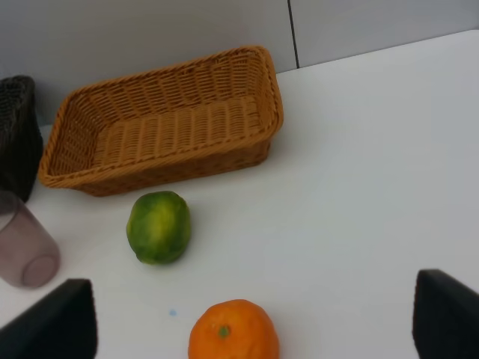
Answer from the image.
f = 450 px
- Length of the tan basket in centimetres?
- approximately 26.1cm
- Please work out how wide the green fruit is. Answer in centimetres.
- approximately 5.9cm
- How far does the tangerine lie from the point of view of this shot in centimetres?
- approximately 31.0cm
